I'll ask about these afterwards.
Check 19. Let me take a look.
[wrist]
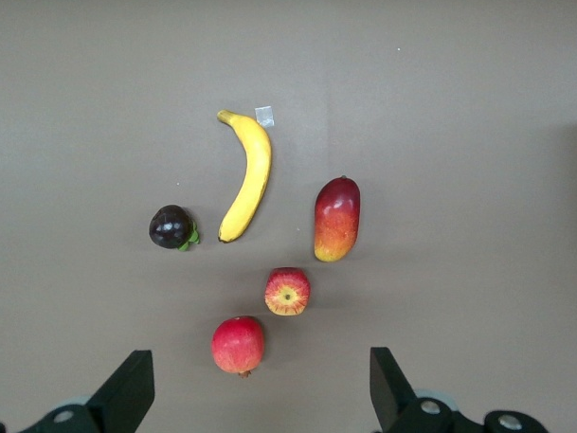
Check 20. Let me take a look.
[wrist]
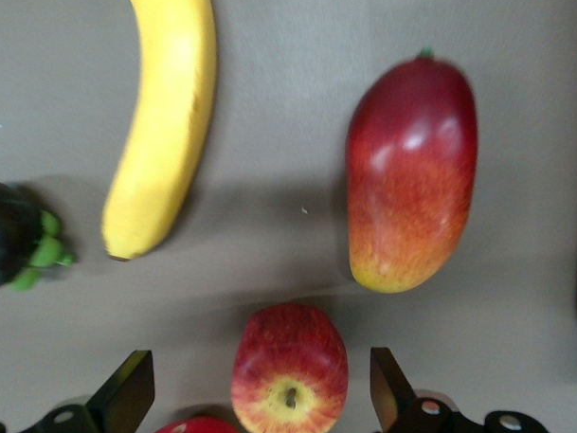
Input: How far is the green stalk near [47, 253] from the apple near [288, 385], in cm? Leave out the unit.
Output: 15.8
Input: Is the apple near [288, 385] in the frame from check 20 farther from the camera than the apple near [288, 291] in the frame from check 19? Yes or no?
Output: No.
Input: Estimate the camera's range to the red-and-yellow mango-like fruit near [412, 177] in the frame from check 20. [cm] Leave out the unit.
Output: 16.3
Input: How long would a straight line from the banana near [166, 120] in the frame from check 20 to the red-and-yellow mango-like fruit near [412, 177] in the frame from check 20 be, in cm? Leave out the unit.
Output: 12.0
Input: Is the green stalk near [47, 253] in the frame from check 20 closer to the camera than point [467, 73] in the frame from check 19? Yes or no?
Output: Yes.
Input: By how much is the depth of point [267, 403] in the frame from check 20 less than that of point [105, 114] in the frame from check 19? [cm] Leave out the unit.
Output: 35.5
